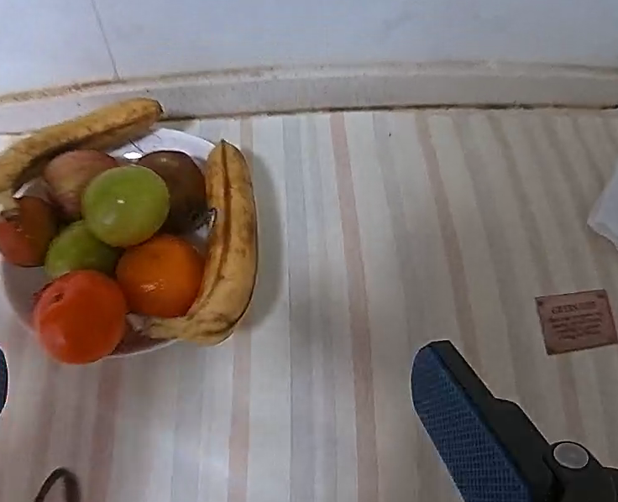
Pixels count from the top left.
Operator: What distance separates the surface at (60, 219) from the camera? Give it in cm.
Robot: about 36.1 centimetres
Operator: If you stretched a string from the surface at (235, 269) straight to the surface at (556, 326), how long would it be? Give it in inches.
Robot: about 10.0 inches
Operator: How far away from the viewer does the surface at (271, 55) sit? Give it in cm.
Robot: about 43.8 centimetres
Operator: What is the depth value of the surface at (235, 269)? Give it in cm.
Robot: about 32.2 centimetres
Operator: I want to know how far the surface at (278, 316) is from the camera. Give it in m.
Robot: about 0.377 metres
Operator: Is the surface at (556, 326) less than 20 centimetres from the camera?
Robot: nope
